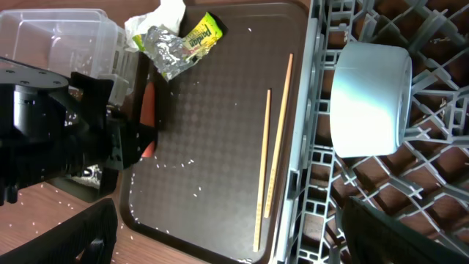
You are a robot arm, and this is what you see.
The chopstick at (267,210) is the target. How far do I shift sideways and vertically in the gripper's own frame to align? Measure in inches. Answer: 2.0 inches right, 7.0 inches down
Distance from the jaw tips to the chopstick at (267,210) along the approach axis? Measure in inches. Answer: ~7.7 inches
